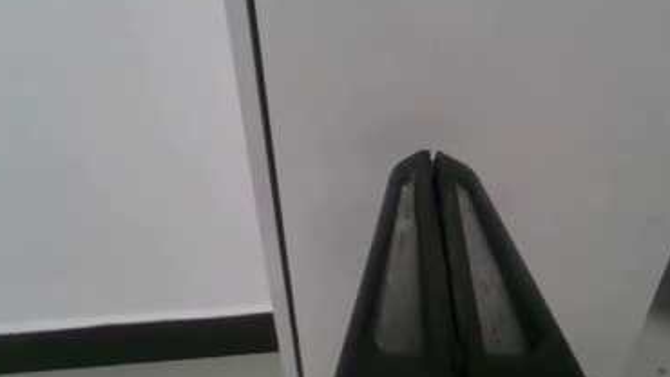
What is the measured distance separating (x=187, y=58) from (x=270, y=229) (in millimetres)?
283

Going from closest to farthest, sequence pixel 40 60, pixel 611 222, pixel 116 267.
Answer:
pixel 611 222
pixel 40 60
pixel 116 267

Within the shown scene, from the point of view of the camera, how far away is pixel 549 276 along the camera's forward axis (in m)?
0.333

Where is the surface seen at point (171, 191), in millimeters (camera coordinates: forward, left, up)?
(599, 160, -3)

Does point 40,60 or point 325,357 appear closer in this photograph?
point 325,357

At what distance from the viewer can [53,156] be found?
571 millimetres

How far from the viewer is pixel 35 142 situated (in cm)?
56.1

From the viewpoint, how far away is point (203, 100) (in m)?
0.542

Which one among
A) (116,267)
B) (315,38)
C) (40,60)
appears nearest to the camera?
(315,38)

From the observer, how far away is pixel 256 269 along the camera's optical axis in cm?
66.3

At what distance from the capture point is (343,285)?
1.042ft

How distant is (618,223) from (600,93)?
0.088 metres

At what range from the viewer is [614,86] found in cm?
26.1

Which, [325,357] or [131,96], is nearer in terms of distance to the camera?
[325,357]

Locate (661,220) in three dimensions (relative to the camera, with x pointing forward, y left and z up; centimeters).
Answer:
(31.6, -18.2, -1.8)

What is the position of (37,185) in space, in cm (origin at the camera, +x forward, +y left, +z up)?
(58.9, 28.2, 0.2)

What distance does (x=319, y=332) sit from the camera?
1.113ft

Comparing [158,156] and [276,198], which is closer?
[276,198]

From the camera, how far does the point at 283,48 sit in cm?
23.5

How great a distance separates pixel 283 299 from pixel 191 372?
1.497 ft

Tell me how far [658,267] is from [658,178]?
0.071 meters

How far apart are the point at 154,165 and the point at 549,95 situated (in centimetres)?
41.6
